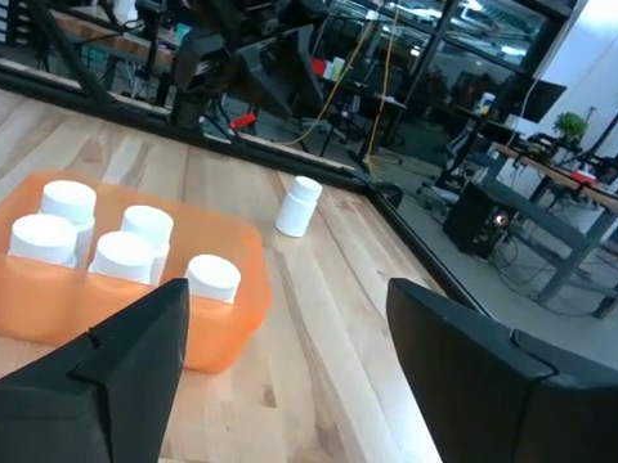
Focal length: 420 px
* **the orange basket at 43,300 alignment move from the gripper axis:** left: 13.5 cm; down: 6.8 cm
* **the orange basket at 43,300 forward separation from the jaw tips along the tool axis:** 11.7 cm
